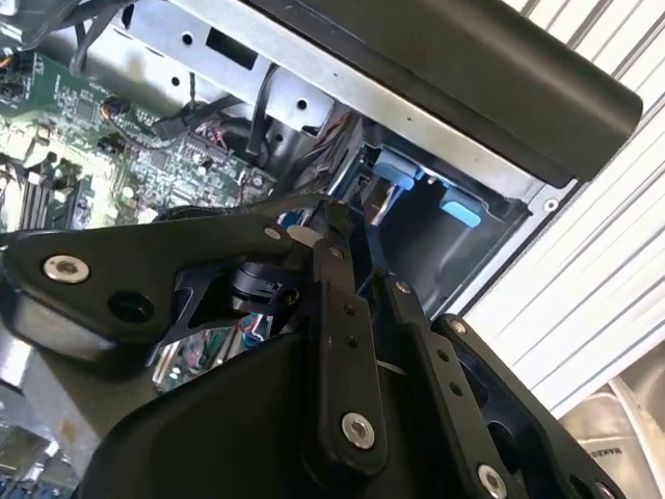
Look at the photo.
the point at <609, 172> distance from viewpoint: 31 centimeters
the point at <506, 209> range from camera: 16 centimeters
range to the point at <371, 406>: 7 centimeters
